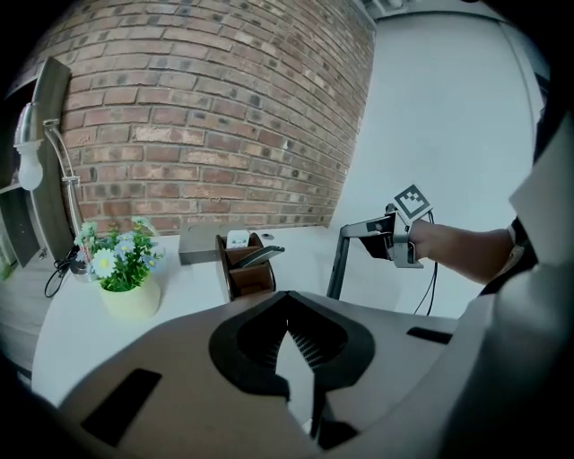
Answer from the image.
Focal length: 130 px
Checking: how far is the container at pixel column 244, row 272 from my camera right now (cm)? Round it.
~27 centimeters

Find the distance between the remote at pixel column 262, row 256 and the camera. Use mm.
~262 millimeters

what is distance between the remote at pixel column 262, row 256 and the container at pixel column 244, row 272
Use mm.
~58 millimeters

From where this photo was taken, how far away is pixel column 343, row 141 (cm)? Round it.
~70 centimeters

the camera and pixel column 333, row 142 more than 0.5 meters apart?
yes

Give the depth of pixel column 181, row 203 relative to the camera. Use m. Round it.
~0.41 meters

